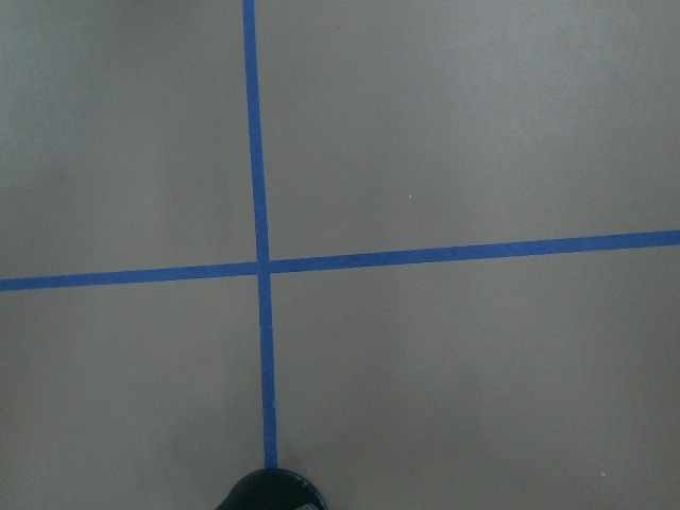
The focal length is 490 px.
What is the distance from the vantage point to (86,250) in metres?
0.387

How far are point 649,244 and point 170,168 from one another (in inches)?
13.70

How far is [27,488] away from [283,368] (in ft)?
0.738

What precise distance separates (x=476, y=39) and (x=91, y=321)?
35.8 cm

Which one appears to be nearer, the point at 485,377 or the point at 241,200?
the point at 485,377

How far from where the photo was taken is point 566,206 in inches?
13.17

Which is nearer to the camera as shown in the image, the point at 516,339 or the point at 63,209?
the point at 516,339

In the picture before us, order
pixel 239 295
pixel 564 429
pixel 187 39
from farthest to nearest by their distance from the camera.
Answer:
pixel 187 39
pixel 239 295
pixel 564 429

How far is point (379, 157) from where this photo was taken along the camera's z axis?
35.7 cm

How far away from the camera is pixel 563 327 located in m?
0.328

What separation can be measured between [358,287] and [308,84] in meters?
0.158

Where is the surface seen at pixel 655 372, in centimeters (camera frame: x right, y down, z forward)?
(20.4, 7.7, 31.7)

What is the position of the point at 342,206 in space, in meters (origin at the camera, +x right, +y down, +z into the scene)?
(0.002, -0.034, 0.358)

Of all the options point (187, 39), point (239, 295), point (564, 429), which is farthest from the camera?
point (187, 39)

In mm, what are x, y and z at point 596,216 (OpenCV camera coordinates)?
(173, -25, 331)

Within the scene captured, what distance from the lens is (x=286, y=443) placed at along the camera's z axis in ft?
1.145

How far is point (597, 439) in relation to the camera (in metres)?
0.319

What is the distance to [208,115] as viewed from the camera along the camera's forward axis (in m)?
0.381

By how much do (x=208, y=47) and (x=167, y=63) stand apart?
0.119 ft

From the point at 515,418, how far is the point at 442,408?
0.048 m

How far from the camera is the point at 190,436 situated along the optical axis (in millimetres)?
360

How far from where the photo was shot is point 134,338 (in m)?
0.374

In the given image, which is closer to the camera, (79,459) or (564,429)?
(564,429)
